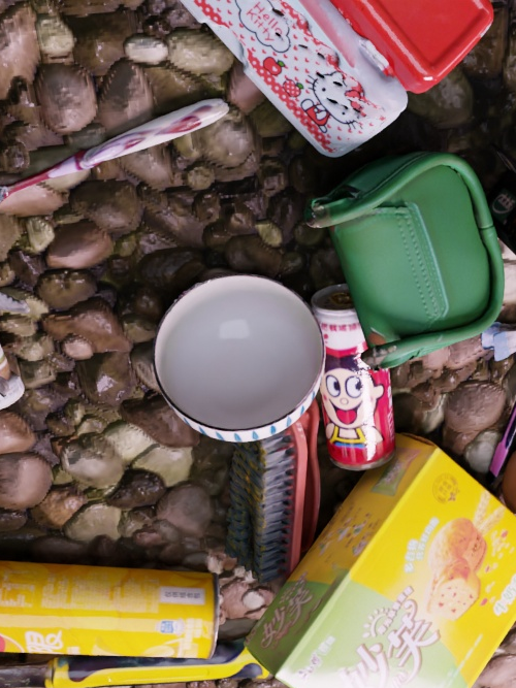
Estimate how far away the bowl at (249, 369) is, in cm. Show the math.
Opposite edges: (153, 360), (324, 360)
Physical size parallel to the image plane ≈ 12.0 cm
Apparent size = 324 − 153 = 171 px
Focal length ≈ 950 px
Depth = focal length × physical size / apparent size = 950 × 12.0 / 171 = 66.7 cm
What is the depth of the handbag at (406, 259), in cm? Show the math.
Opposite edges: (375, 162), (463, 341)
Physical size parallel to the image plane ≈ 13.3 cm
Apparent size = √((463 − 375)² + (341 − 162)²) = 199 px
Depth = focal length × physical size / apparent size = 950 × 13.3 / 199 = 63.5 cm
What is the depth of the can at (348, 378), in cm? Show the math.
Opposite edges: (346, 284), (363, 471)
Physical size parallel to the image plane ≈ 13.9 cm
Apparent size = √((363 − 346)² + (471 − 284)²) = 188 px
Depth = focal length × physical size / apparent size = 950 × 13.9 / 188 = 70.2 cm
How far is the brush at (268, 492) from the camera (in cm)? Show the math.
Opposite edges: (315, 401), (264, 582)
Physical size parallel to the image plane ≈ 14.6 cm
Apparent size = √((315 − 264)² + (582 − 401)²) = 188 px
Depth = focal length × physical size / apparent size = 950 × 14.6 / 188 = 73.8 cm
